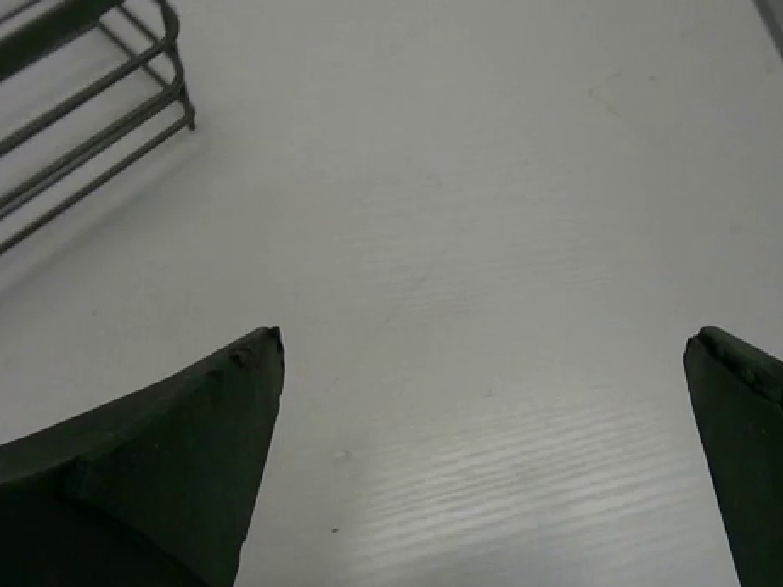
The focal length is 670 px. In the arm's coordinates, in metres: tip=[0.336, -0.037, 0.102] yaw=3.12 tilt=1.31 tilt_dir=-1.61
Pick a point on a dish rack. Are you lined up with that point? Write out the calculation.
Dish rack: pixel (60, 26)
Spot straight below the gripper: (473, 438)
Offset right in the picture ≈ -0.118 m
Offset up in the picture ≈ 0.091 m
Picture right, in the arm's axes = (cos(yaw), sin(yaw)) = (cos(3.12), sin(3.12)) = (-1.000, 0.022)
Picture up, in the arm's axes = (-sin(yaw), cos(yaw)) = (-0.022, -1.000)
Move = offset right · picture right + offset up · picture up = -0.118 · (-1.000, 0.022) + 0.091 · (-0.022, -1.000) = (0.116, -0.094) m
New position = tip + move = (0.336, -0.037) + (0.116, -0.094) = (0.452, -0.131) m
Distance to move = √(0.116² + (-0.094)²) = 0.149 m
Lined up (within 0.02 m)? 0.149 ≥ 0.02, so no
